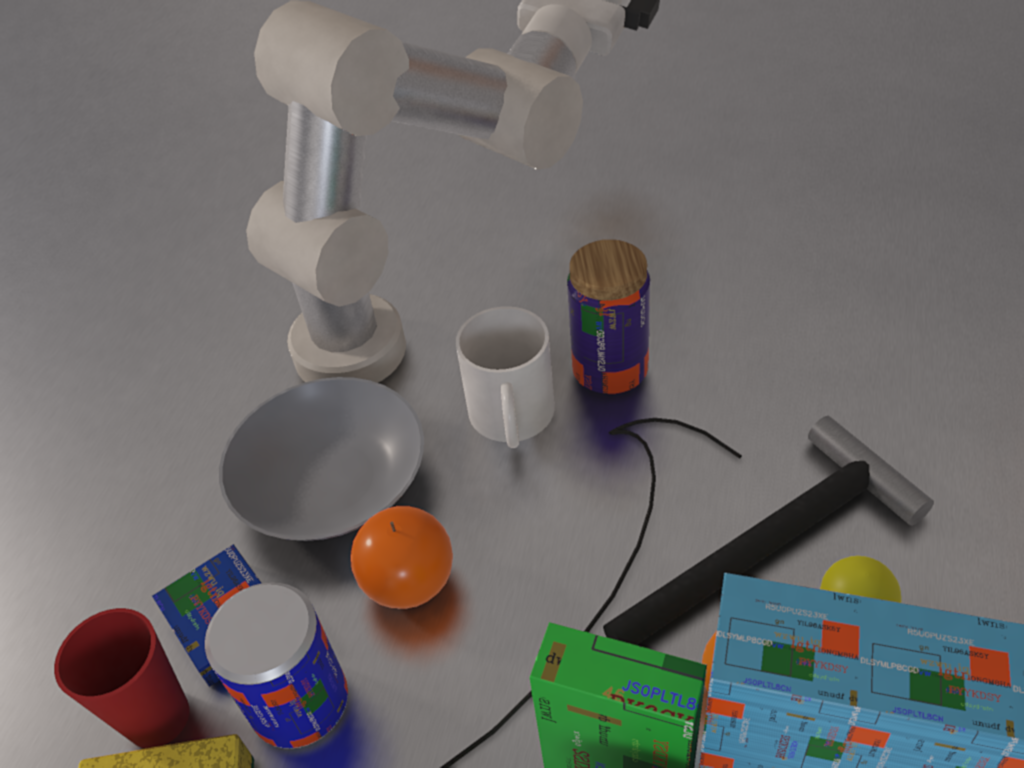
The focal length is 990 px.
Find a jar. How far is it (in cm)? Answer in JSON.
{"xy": [609, 315], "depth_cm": 83.2}
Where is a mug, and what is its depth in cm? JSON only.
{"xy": [507, 388], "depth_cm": 81.8}
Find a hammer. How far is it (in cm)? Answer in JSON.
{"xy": [778, 530], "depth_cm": 76.9}
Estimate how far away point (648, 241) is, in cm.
105.4
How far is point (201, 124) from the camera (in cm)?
129.1
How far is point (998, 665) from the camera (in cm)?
47.7
